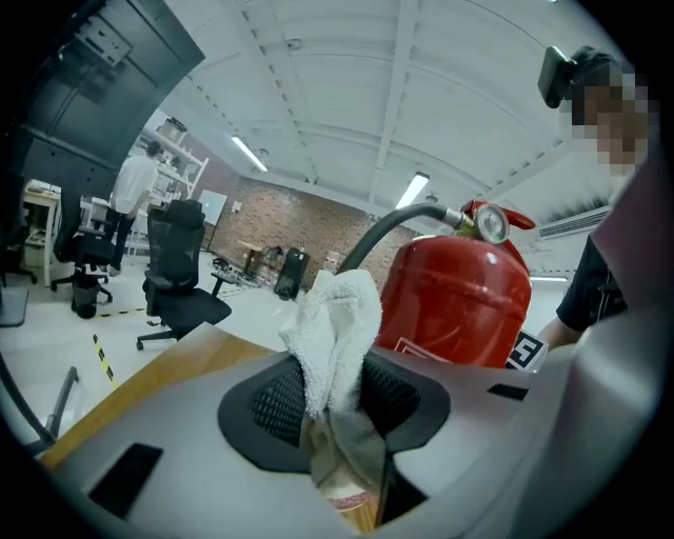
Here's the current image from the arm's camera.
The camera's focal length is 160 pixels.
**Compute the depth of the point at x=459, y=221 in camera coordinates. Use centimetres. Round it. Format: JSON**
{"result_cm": 12}

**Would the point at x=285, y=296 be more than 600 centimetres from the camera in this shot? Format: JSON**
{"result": false}

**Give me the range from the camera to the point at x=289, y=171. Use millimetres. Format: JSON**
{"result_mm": 3628}

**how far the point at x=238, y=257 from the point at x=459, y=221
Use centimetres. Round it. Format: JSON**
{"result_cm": 431}

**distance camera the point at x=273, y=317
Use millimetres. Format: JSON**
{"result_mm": 2206}

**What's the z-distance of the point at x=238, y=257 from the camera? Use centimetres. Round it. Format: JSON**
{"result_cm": 367}

